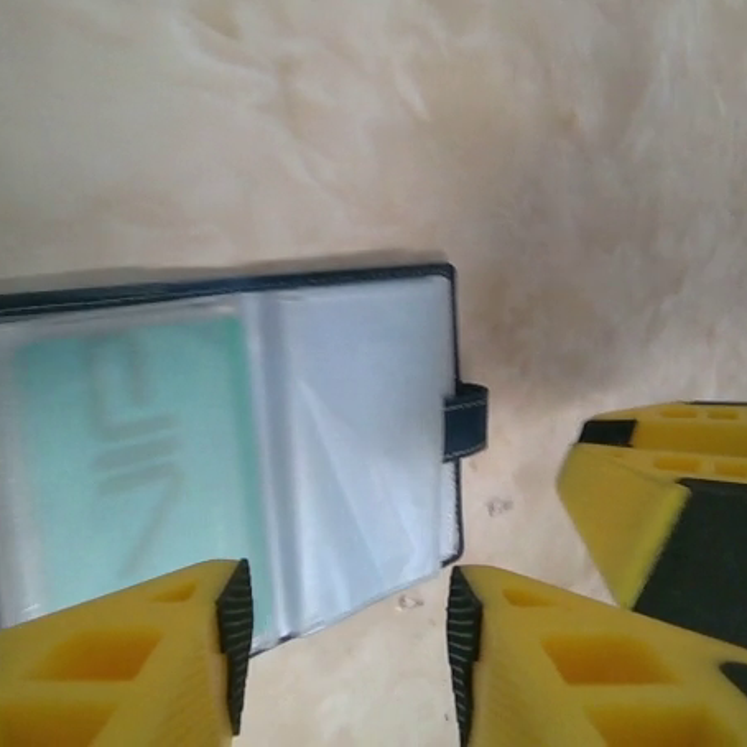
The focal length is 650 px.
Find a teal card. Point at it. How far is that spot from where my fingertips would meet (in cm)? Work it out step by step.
Where the fingertips would meet: pixel (351, 593), depth ≈ 9.4 cm
Teal card: pixel (135, 422), depth ≈ 14.6 cm
Ahead = object depth - fingertip depth = 14.6 - 9.4 = 5.2 cm
Right of the fingertips ≈ -4.8 cm
Down from the fingertips ≈ -2.0 cm
Total distance = sqrt(ahead^2 + right^2 + down^2) = sqrt(5.2^2 + (-4.8)^2 + (-2.0)^2) = 7.4 cm
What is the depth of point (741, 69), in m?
0.356
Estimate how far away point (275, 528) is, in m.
0.171
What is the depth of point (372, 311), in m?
0.187
